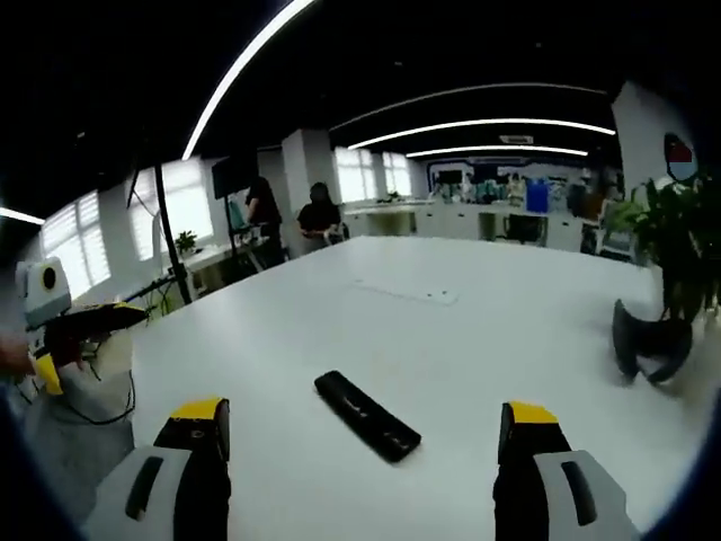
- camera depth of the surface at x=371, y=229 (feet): 10.3
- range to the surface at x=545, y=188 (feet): 6.4
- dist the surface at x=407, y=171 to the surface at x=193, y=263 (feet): 18.4
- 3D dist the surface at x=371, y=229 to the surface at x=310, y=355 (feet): 9.6
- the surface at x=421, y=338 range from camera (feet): 1.1
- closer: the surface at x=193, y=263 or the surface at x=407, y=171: surface at x=193, y=263
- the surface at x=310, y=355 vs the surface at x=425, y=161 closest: surface at x=310, y=355
